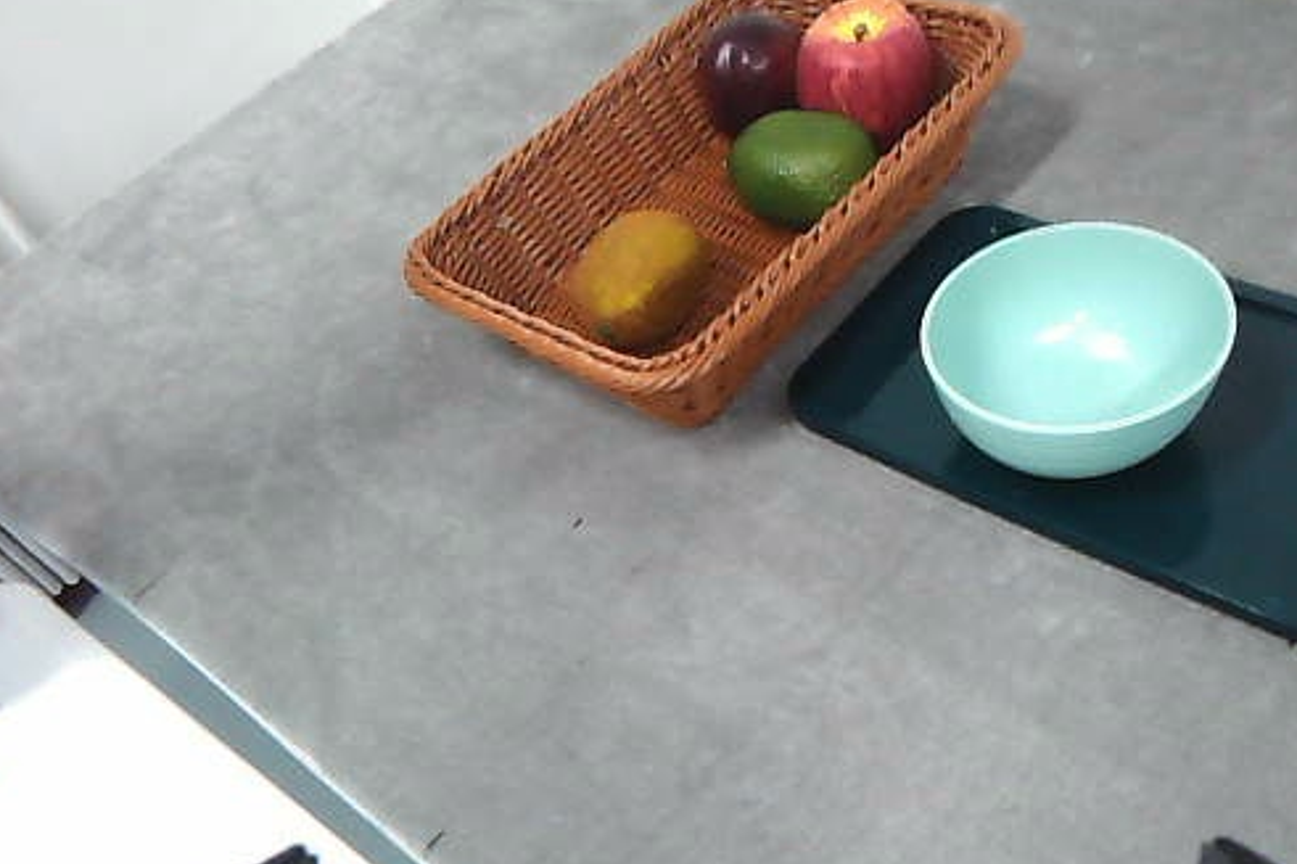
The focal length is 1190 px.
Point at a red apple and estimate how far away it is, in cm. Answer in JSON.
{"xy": [867, 64], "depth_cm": 57.9}
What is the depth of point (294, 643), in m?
0.53
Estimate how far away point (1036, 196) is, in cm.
60.8
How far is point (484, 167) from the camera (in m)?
0.72
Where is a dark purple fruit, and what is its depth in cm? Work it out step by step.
Pixel: (751, 72)
Edge pixels: (706, 72), (793, 72)
Span in the image = 793 - 706 = 87 px
Physical span ≈ 4.7 cm
Distance from the camera = focal length × physical span / span in the image = 1190 × 4.7 / 87 = 64.3 cm
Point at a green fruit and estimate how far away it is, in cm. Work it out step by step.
Pixel: (801, 159)
Edge pixels: (748, 209), (841, 115)
Span in the image = √((841 - 748)² + (209 - 115)²) = 132 px
Physical span ≈ 6.2 cm
Distance from the camera = focal length × physical span / span in the image = 1190 × 6.2 / 132 = 55.9 cm
